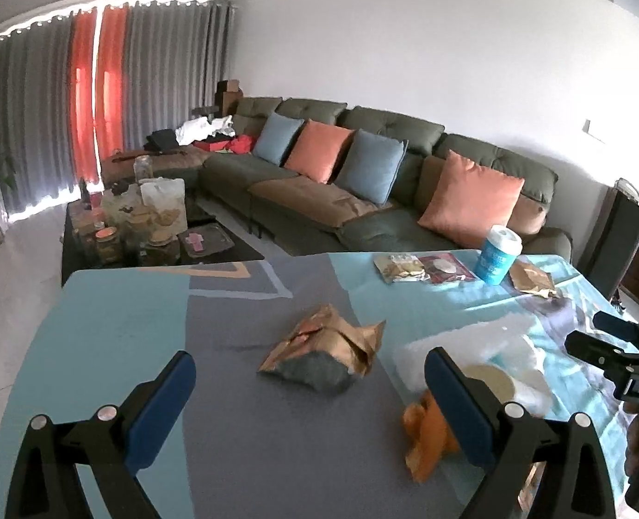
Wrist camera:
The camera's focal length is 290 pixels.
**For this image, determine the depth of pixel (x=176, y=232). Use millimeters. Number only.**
948

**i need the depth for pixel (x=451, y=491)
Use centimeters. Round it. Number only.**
13

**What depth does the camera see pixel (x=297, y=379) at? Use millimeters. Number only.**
200

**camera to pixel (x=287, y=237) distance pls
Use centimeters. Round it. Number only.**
151

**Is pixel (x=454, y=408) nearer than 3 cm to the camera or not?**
nope

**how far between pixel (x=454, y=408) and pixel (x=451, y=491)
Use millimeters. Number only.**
130

